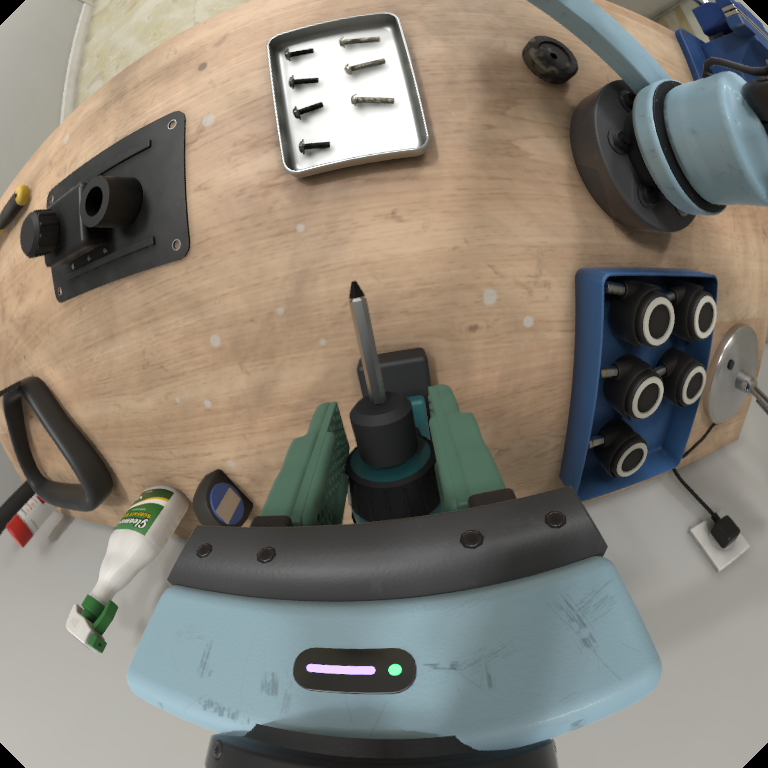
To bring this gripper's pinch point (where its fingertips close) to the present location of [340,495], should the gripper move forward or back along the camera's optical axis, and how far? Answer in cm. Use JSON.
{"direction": "back", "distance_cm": 3.2}

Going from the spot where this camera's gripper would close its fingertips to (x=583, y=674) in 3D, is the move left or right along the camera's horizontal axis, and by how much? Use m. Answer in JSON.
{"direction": "right", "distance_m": 0.026}

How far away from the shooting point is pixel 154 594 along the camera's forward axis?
32.0cm

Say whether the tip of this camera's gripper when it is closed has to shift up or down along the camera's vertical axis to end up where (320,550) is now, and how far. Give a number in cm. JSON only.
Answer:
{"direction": "down", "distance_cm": 1.8}

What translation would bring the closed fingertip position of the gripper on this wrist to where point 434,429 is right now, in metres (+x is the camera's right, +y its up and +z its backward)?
(0.017, 0.001, 0.040)

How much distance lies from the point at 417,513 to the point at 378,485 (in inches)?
0.85

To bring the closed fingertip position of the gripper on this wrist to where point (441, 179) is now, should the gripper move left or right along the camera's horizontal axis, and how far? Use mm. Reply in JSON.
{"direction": "right", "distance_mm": 47}

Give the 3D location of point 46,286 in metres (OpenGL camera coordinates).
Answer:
(-0.486, 0.140, -0.251)

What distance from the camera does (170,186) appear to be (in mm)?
219

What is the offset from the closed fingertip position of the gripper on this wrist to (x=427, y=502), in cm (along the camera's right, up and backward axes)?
(1.7, -3.3, 2.6)

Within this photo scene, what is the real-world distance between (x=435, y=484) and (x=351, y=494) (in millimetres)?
37

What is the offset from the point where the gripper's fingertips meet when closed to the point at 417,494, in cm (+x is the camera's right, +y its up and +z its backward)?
(1.2, -2.8, 2.9)

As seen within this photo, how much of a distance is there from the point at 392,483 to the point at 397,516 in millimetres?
16

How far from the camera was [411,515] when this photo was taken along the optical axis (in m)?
0.124

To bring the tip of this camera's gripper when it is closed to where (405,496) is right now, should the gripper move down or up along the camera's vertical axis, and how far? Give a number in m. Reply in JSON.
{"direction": "down", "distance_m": 0.028}

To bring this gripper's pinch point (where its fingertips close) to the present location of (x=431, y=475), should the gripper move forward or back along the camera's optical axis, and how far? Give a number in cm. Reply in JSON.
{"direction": "back", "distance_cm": 2.6}

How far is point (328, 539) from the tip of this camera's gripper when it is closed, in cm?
9.4

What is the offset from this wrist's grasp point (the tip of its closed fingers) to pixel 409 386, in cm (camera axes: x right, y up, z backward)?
(2.1, 1.5, -12.0)

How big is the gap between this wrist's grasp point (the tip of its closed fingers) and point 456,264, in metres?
0.172

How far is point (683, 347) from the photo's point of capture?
27.2 cm
